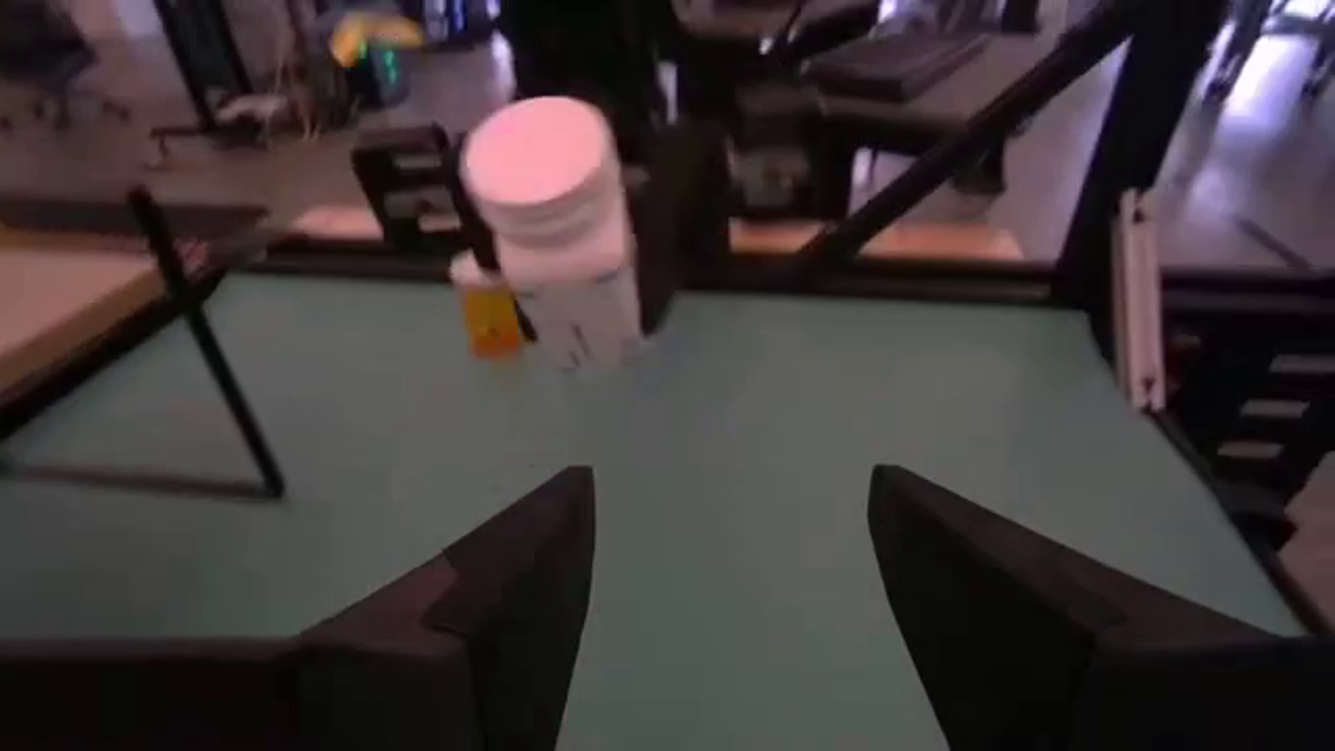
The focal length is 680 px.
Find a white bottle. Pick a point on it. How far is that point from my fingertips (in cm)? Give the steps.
Where the fingertips would meet: at (736, 499), depth ~ 11.0 cm
White bottle: at (539, 170), depth ~ 17.4 cm
Ahead = object depth - fingertip depth = 17.4 - 11.0 = 6.4 cm
Right of the fingertips ~ -4.5 cm
Down from the fingertips ~ -7.4 cm
Straight-line distance = sqrt(ahead**2 + right**2 + down**2) = sqrt(6.4**2 + (-4.5)**2 + (-7.4)**2) = 10.8 cm
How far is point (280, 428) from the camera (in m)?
0.427
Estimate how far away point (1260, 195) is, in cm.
280.3
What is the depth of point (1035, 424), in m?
0.417
